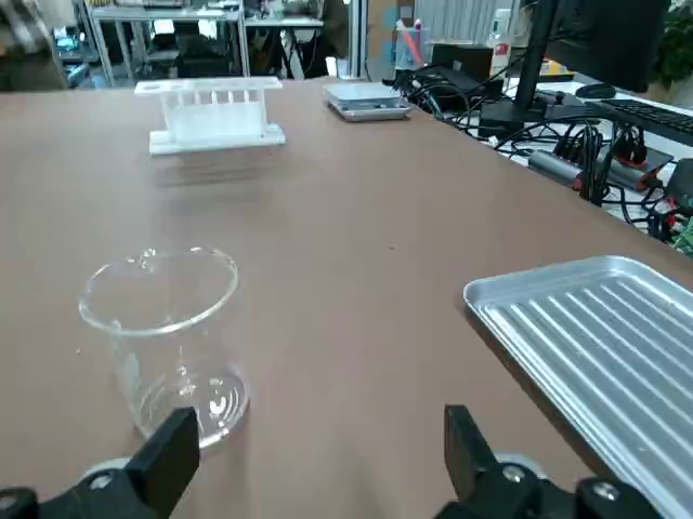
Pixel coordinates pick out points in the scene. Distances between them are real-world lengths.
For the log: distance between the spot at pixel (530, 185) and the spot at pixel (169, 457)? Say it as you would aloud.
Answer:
twenty-three inches
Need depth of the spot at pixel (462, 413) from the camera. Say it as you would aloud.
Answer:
five inches
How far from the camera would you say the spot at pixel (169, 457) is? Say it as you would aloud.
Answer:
five inches
